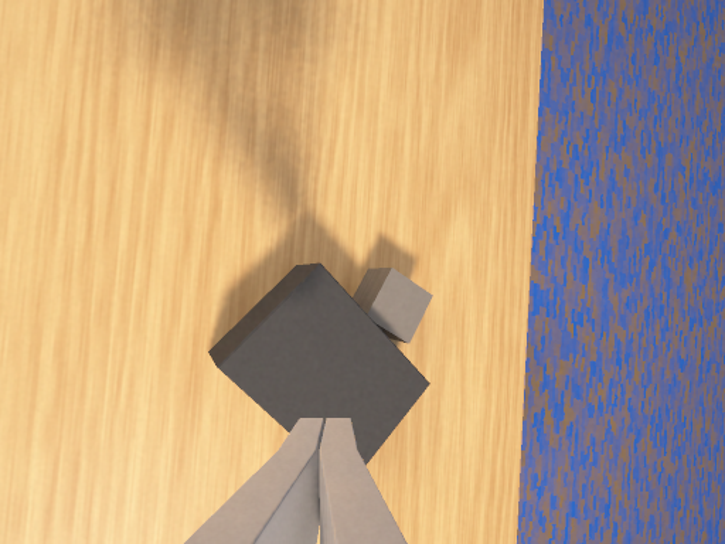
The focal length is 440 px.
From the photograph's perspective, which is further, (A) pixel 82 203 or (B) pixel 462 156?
(B) pixel 462 156

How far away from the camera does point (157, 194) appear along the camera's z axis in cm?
21.1

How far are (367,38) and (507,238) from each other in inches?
6.15

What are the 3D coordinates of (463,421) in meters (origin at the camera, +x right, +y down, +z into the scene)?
(0.066, 0.097, 0.283)

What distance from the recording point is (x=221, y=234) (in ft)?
0.731

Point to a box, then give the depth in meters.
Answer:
(320,359), 0.199 meters

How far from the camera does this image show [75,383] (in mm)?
196

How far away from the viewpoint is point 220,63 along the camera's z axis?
22.4 cm

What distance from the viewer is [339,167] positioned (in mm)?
250

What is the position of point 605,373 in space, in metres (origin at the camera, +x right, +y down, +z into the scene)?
(0.783, 0.327, 1.407)

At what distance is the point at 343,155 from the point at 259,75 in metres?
0.060

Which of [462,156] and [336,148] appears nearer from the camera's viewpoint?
[336,148]

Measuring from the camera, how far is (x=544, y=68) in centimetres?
131.6

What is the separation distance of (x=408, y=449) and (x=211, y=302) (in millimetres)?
147

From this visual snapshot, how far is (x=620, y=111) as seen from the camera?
4.778ft

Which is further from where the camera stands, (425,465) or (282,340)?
(425,465)

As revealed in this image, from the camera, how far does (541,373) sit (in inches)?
50.95

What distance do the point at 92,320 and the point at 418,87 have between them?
0.728 feet

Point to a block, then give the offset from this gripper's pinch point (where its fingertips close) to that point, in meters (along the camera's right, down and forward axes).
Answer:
(392, 302), offset (0.026, -0.035, 0.108)
